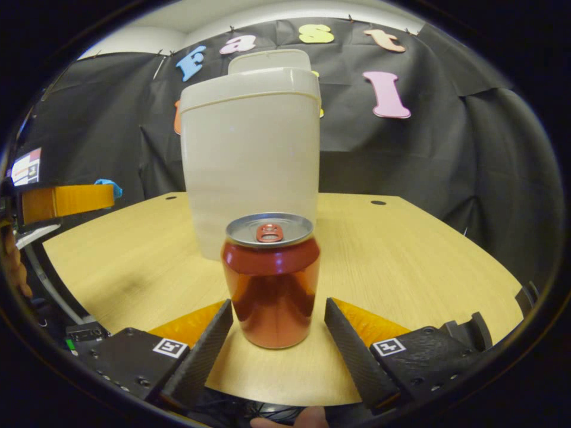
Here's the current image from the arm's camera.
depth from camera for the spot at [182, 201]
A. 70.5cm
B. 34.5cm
A
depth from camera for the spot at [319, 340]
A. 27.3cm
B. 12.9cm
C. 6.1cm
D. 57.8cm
B
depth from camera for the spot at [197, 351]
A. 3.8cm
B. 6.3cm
B
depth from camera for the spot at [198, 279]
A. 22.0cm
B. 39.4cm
A
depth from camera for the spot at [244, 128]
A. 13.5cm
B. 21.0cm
B
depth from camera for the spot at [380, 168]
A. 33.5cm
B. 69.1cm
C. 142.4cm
B
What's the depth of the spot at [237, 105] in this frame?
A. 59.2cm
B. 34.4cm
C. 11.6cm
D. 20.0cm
D
